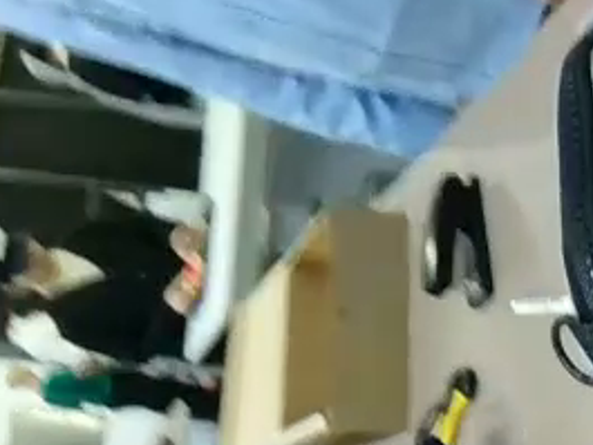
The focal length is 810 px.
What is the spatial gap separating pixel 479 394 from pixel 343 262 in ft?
0.77

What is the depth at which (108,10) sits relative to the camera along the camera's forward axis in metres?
0.75

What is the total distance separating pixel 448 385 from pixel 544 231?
17.2 cm

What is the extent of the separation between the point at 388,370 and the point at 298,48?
32.8 cm

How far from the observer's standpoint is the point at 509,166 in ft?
2.18

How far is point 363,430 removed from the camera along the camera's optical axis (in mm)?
774

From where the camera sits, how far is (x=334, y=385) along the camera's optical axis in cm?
78.3

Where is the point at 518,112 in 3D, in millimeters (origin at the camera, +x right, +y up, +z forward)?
(184, 93, 658)

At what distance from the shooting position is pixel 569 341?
0.54 meters

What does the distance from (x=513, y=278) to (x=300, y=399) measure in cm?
40.4

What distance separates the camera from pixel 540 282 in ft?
1.94

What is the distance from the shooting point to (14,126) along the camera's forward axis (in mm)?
4418

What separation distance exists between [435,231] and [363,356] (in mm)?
168

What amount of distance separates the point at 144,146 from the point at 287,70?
12.576 ft

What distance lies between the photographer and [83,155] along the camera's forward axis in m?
4.48

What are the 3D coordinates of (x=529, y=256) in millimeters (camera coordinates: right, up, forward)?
(179, -23, 610)

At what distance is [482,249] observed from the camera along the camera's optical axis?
679 millimetres

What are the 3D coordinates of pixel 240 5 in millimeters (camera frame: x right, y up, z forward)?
(-50, 200, 728)
